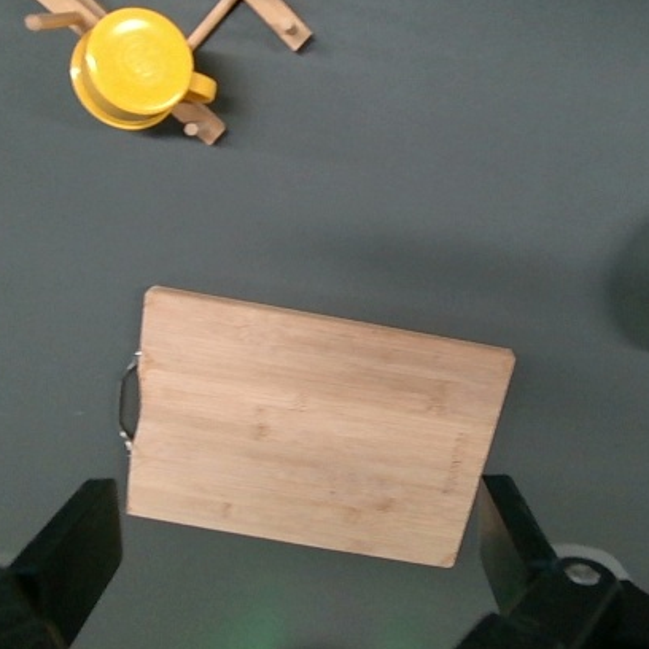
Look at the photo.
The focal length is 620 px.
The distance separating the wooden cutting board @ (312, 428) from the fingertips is 416 millimeters.
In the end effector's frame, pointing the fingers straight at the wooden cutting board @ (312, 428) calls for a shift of 16 millimeters left and 108 millimeters down.
